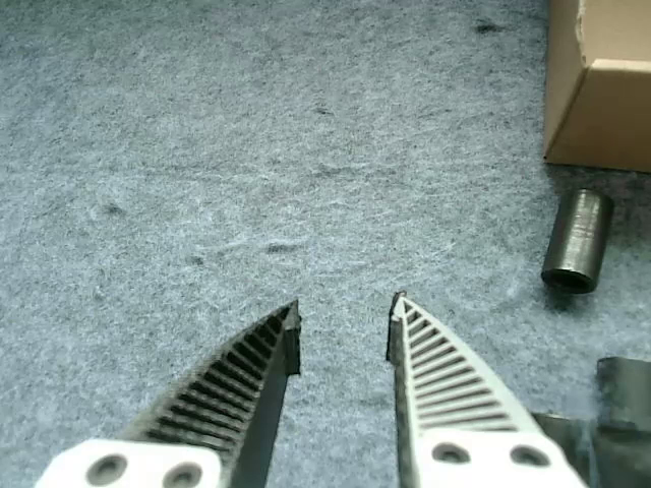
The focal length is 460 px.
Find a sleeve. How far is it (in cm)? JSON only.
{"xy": [578, 242], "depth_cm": 15.8}
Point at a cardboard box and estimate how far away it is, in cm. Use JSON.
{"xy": [600, 92], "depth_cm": 14.7}
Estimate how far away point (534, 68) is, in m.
0.21
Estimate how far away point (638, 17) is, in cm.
20.9
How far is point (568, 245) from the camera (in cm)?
15.9
